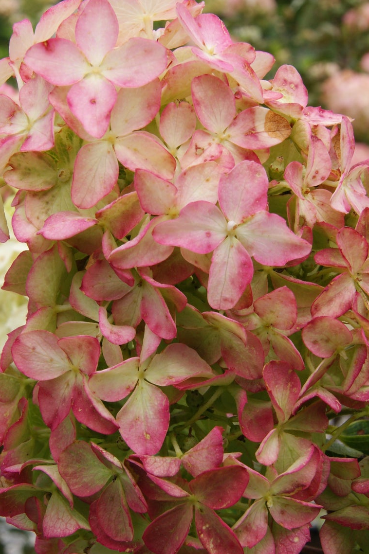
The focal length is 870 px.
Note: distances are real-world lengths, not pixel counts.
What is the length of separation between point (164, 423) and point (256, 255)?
0.29 feet

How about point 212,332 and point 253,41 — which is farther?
point 253,41

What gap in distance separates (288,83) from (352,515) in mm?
236

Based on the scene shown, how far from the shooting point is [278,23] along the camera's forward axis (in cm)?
306

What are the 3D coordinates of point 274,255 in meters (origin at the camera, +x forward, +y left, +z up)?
(0.41, -0.04, 0.01)

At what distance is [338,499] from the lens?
17.2 inches

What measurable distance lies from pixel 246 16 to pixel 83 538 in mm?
2695

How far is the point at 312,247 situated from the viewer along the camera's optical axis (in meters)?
0.45

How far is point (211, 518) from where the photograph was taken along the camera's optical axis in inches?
15.7

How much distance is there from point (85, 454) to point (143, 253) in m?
0.10

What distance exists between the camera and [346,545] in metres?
0.44

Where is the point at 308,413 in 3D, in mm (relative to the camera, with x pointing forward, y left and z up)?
(414, -60, -65)

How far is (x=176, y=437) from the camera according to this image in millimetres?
434

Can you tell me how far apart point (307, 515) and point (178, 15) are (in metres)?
0.26

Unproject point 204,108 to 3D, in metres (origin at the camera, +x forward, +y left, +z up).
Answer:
(0.43, -0.01, 0.08)

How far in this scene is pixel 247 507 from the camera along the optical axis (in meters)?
0.45

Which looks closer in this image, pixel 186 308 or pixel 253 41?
pixel 186 308

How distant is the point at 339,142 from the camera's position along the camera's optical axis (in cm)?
48

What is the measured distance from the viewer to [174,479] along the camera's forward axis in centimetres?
40

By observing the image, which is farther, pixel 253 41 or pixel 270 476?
pixel 253 41

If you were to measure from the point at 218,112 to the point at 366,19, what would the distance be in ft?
7.27
